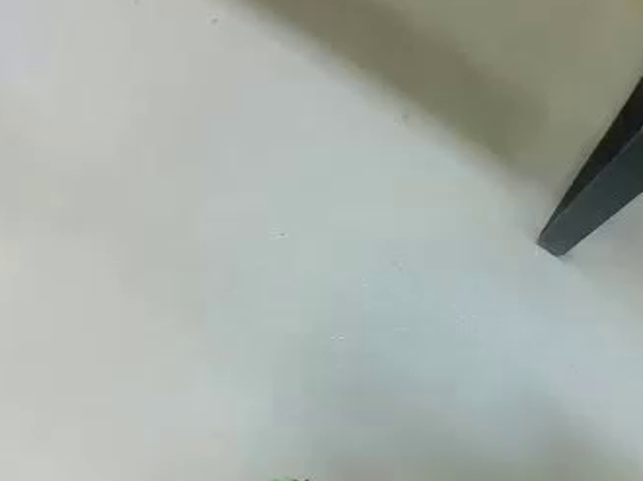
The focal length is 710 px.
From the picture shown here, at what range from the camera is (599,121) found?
0.786 feet

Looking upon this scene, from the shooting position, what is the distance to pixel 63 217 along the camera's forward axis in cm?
25.5

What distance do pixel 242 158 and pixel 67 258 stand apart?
0.07m

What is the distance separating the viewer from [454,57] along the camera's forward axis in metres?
0.25

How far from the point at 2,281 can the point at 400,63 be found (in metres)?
0.17

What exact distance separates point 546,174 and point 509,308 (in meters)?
0.05

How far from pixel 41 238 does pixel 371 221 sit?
0.12 m

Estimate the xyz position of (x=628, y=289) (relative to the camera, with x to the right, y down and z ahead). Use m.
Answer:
(0.105, 0.016, 0.227)

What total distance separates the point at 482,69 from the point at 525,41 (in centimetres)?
2.0

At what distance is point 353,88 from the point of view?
0.25 meters

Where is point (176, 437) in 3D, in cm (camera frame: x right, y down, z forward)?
(-5.1, 6.7, 23.6)

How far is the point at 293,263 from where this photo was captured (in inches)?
9.53

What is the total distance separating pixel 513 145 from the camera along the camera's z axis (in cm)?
24.1

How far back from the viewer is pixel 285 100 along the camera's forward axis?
253 mm

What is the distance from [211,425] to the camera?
235mm

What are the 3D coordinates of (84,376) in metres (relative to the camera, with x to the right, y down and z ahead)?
(-0.086, 0.048, 0.244)

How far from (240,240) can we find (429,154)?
0.07 m

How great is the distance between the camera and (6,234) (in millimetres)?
257
